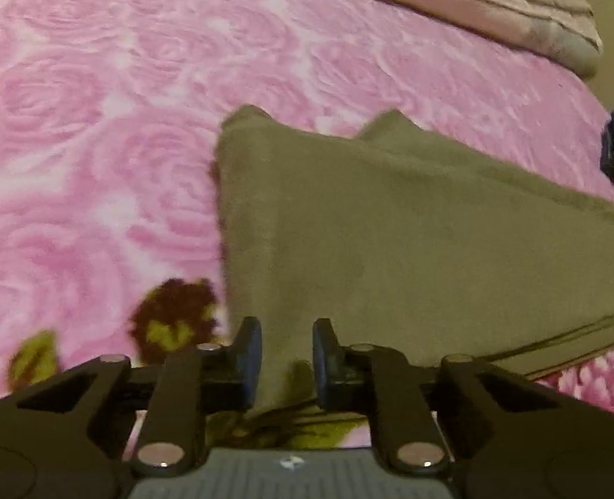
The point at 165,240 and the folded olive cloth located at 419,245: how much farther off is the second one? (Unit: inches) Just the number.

1.6

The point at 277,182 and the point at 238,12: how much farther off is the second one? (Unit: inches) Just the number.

7.4

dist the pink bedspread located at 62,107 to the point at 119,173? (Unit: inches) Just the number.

2.9

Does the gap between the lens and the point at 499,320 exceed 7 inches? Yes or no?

yes

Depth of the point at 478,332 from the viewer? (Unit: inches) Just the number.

9.2

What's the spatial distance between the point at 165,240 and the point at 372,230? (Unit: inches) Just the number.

4.5

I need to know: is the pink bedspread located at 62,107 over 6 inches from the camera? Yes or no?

yes

